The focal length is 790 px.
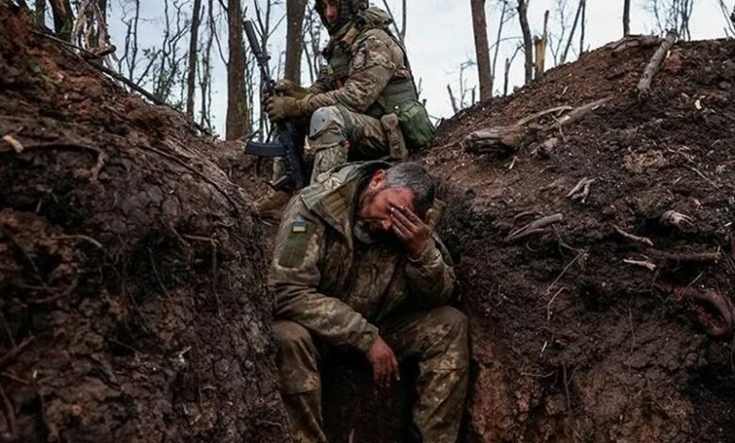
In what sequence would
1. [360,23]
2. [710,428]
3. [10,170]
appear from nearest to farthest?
[10,170] → [710,428] → [360,23]

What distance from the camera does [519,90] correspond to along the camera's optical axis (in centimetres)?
720

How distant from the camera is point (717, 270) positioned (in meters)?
4.15

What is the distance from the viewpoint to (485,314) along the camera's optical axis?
15.0 feet

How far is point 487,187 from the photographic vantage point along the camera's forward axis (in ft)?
17.4

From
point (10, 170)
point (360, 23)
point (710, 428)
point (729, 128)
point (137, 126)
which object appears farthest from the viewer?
point (360, 23)

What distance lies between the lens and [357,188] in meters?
4.29

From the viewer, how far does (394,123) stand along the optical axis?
6.41 meters

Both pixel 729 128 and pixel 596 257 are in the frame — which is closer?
pixel 596 257

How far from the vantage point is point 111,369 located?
2576 mm

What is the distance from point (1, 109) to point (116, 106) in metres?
0.59

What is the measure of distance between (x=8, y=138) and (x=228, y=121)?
882 cm

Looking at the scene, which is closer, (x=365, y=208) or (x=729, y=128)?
(x=365, y=208)

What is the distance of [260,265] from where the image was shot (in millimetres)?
3590

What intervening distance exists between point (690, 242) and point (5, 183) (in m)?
3.42

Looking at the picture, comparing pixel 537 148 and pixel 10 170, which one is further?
pixel 537 148

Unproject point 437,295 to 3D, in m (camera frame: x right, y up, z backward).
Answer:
(0.39, -0.42, -4.41)

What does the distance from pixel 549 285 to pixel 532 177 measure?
1.02 m

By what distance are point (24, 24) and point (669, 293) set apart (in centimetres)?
336

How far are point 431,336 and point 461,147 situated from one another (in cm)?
227

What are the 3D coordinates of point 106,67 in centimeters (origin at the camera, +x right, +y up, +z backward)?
(-127, 75, -383)

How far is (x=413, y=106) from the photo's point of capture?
662 cm

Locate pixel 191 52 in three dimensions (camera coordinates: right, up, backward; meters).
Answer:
(-4.03, 3.88, -18.02)
